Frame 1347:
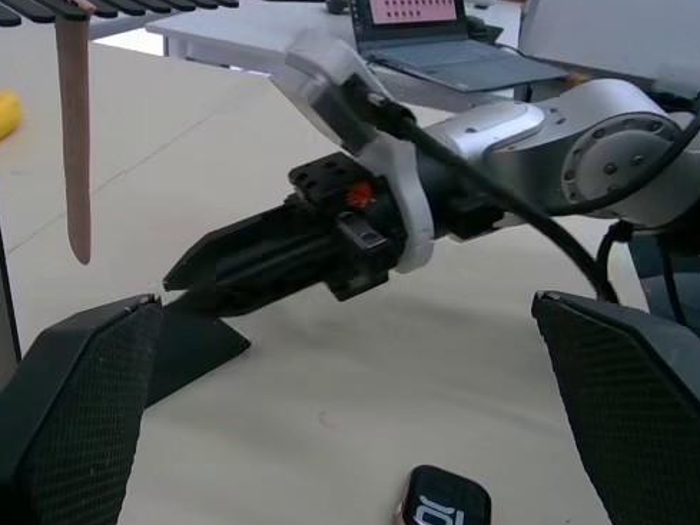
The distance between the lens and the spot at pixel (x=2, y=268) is 169 mm.
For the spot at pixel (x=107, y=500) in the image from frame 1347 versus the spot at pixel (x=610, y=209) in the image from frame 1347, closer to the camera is the spot at pixel (x=107, y=500) in the image from frame 1347.
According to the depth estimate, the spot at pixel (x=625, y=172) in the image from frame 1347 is 263 mm from the camera.
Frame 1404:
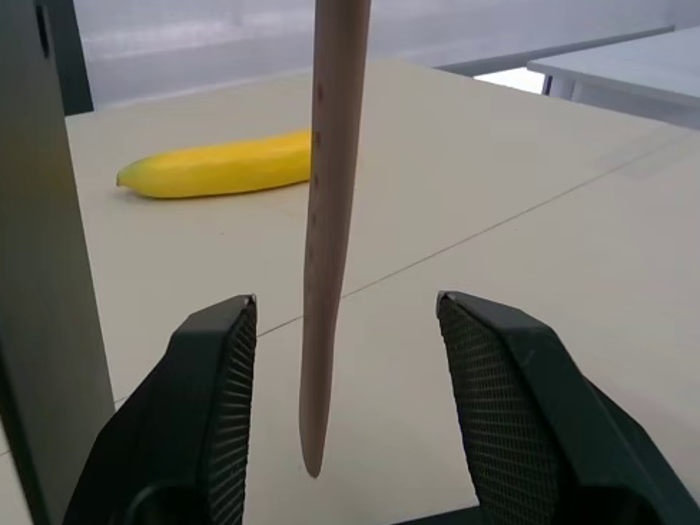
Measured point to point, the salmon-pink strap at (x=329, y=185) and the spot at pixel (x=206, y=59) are 756 mm apart.
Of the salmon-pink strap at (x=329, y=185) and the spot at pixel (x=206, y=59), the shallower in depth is the salmon-pink strap at (x=329, y=185).
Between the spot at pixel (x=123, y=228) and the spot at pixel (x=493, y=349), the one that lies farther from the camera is the spot at pixel (x=123, y=228).
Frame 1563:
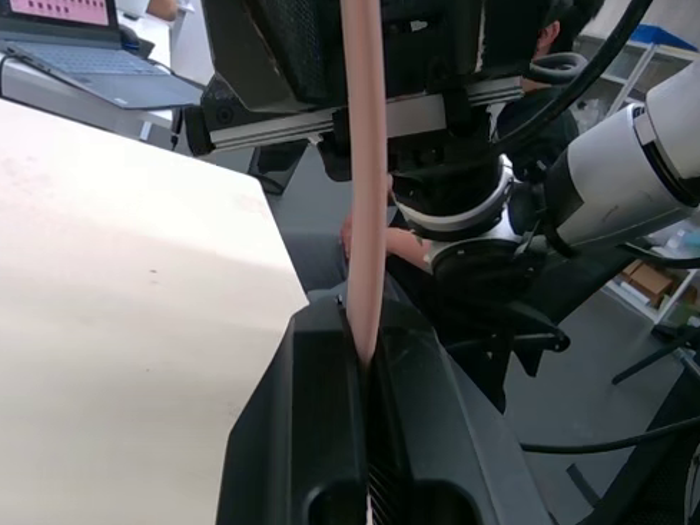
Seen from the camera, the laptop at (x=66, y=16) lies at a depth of 869 mm.
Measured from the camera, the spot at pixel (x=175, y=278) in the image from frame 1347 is 251 mm away.
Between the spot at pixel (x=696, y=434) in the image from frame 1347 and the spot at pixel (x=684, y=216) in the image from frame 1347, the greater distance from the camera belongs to the spot at pixel (x=684, y=216) in the image from frame 1347.
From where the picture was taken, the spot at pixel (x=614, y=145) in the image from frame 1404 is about 484 mm away.
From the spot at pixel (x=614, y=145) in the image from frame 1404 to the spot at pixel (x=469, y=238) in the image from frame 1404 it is 222 mm.
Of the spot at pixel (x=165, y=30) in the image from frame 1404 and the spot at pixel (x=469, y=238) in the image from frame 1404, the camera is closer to the spot at pixel (x=469, y=238) in the image from frame 1404.
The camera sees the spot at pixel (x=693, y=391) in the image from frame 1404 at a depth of 232 mm.
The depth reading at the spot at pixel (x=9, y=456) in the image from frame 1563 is 214 mm.
